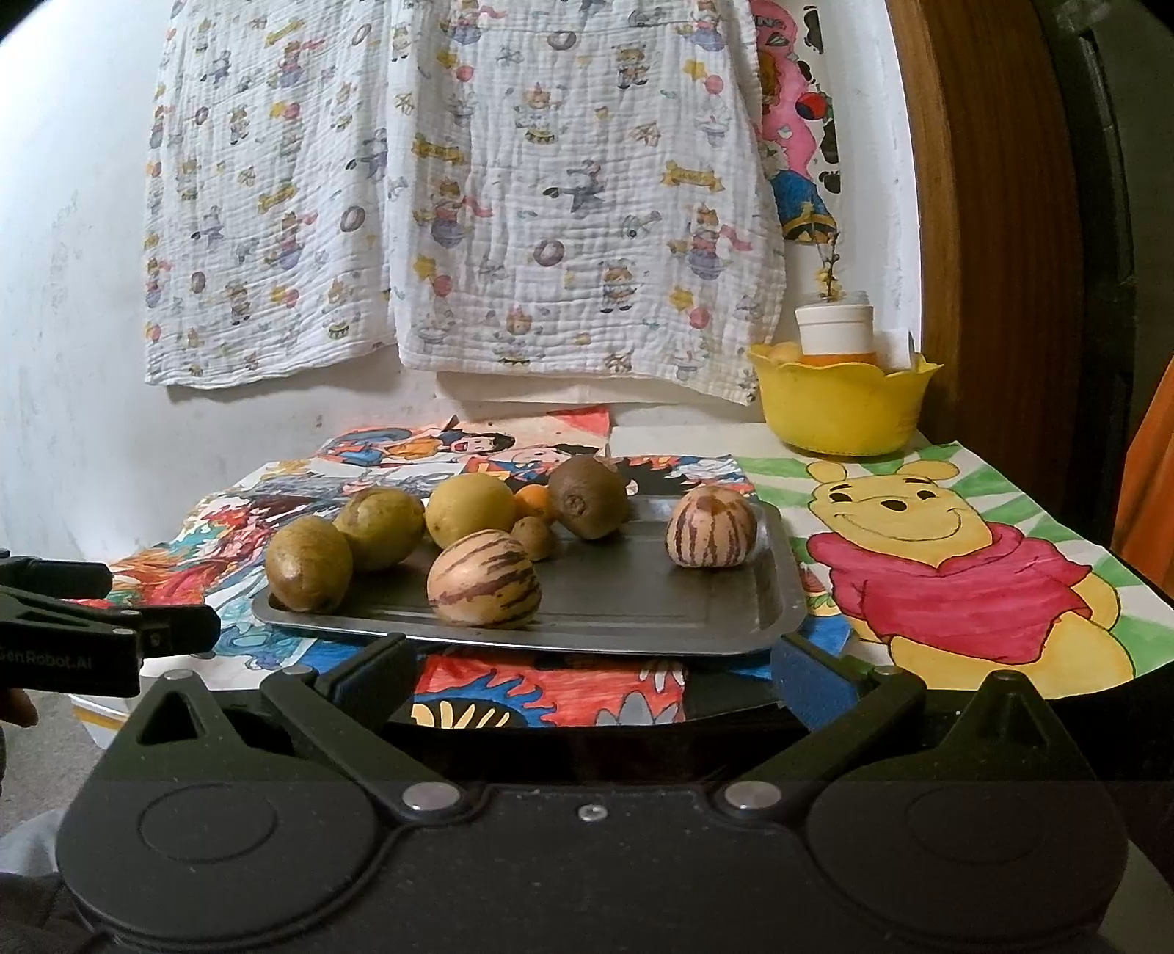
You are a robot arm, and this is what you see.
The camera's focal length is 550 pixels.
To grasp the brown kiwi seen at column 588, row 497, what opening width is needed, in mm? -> About 50mm across.
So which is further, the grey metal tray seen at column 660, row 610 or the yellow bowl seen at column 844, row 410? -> The farther one is the yellow bowl.
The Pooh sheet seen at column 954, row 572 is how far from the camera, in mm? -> Close to 293mm.
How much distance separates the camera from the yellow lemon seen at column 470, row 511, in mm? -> The depth is 336mm.
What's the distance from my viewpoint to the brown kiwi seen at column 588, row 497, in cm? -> Around 34.9cm.
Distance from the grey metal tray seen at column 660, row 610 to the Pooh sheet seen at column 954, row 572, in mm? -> 196mm or so.
